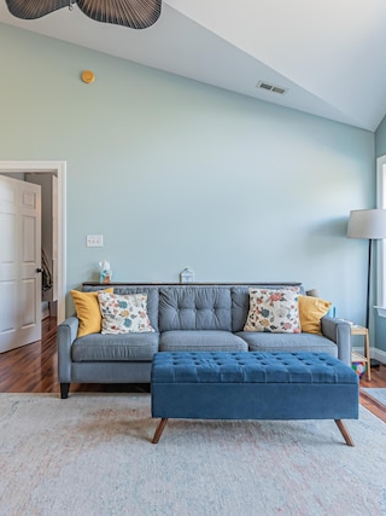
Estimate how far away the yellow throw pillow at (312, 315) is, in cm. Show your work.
Opposite edges: (314, 296), (314, 334)
Real span: about 32.8 cm
Span in the image = 334 - 296 = 38 px
Focal length: about 370 px
Distance from the camera = focal length * real span / span in the image = 370 * 32.8 / 38 = 319.4 cm
